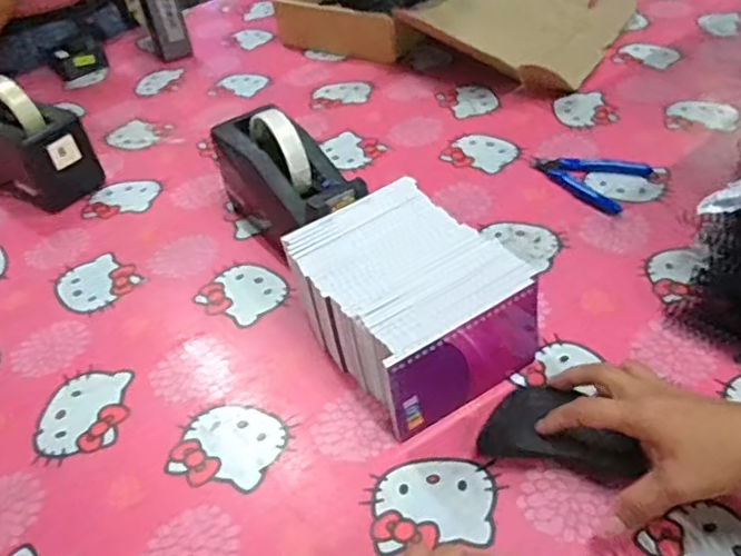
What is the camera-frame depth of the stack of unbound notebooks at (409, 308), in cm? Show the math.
Edge pixels: (363, 197), (483, 393)
Physical span across the line of sight ≈ 18.6 cm
Span in the image = √((483 − 363)² + (393 − 197)²) = 230 px
Focal length ≈ 670 px
Depth = focal length × physical span ÷ span in the image = 670 × 18.6 ÷ 230 = 54.2 cm
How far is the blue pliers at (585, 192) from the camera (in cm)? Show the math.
Edge pixels: (532, 165), (652, 176)
Physical span across the line of sight ≈ 12.7 cm
Span in the image = √((652 − 532)² + (176 − 165)²) = 121 px
Depth = focal length × physical span ÷ span in the image = 670 × 12.7 ÷ 121 = 70.3 cm
